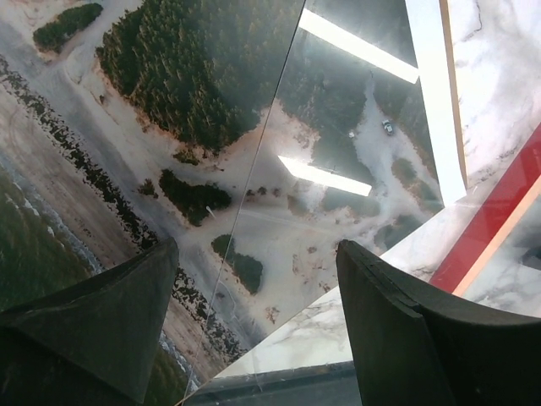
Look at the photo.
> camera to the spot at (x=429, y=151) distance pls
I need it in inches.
7.3 in
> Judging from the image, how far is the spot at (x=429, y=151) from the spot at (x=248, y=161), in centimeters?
10.8 cm
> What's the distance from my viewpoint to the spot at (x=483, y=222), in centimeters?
24.2 cm
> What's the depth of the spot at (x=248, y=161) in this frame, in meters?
0.145 m
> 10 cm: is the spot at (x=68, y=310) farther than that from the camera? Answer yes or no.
No
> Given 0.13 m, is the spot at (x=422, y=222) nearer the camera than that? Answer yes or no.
No
